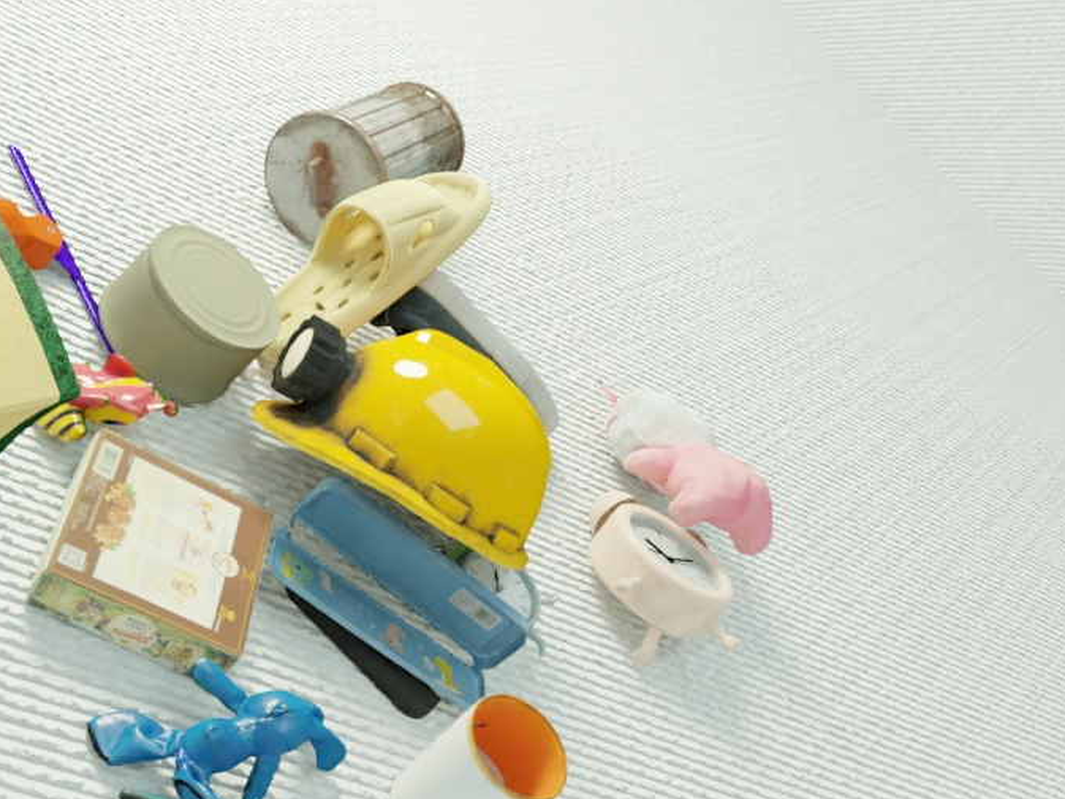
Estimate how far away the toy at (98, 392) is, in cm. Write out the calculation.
Opposite edges: (35, 424), (158, 392)
True size across the line of sight: about 9.5 cm
Size in pixels = sqrt((158 - 35)^2 + (424 - 392)^2) = 127 px
Focal length: about 1450 px
Distance = focal length * true size / size in pixels = 1450 * 9.5 / 127 = 108.5 cm
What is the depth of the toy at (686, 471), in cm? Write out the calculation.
Opposite edges: (601, 387), (767, 546)
True size across the line of sight: about 22.4 cm
Size in pixels = sqrt((767 - 601)^2 + (546 - 387)^2) = 230 px
Distance = focal length * true size / size in pixels = 1450 * 22.4 / 230 = 141.2 cm
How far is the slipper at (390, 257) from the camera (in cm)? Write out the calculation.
Opposite edges: (260, 362), (485, 182)
True size across the line of sight: about 25.0 cm
Size in pixels = sqrt((485 - 260)^2 + (362 - 182)^2) = 288 px
Distance = focal length * true size / size in pixels = 1450 * 25.0 / 288 = 125.9 cm
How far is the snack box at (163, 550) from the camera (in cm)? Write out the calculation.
Opposite edges: (60, 514), (254, 598)
True size across the line of sight: about 14.8 cm
Size in pixels = sqrt((254 - 60)^2 + (598 - 514)^2) = 211 px
Distance = focal length * true size / size in pixels = 1450 * 14.8 / 211 = 101.7 cm
